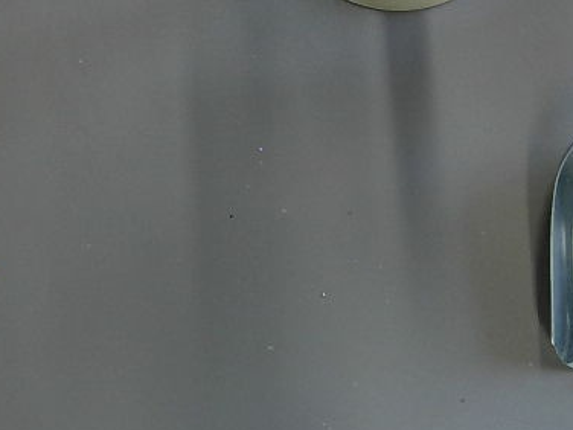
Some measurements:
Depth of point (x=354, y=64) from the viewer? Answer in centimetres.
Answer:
42.1
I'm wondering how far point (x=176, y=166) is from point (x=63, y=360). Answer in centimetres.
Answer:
12.9
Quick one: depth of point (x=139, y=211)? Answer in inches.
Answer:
16.6
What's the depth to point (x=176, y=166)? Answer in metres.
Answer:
0.422
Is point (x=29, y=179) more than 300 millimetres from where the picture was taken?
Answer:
Yep
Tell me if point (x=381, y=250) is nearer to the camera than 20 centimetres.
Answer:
Nope
